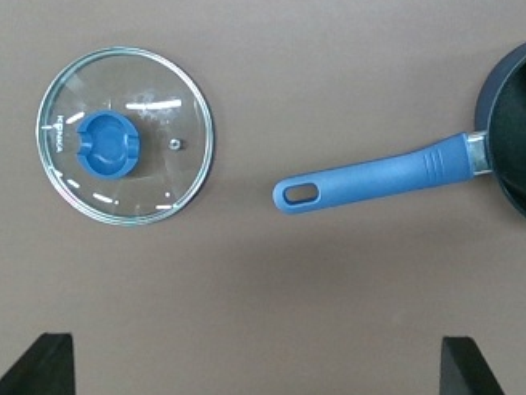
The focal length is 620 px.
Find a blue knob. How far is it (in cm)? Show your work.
Pixel: (108, 137)
Endpoints: (108, 111), (108, 179)
Span in pixels = 179 - 111 = 68 px
True span ≈ 6.0 cm
Distance from the camera = focal length * true span / span in pixels = 620 * 6.0 / 68 = 54.7 cm
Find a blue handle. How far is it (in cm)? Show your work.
Pixel: (443, 162)
Endpoints: (272, 194), (471, 155)
Span in pixels = sqrt((471 - 272)^2 + (194 - 155)^2) = 203 px
True span ≈ 16.1 cm
Distance from the camera = focal length * true span / span in pixels = 620 * 16.1 / 203 = 49.2 cm
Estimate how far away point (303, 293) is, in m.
0.60
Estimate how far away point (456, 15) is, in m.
0.56
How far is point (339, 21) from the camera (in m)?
0.57
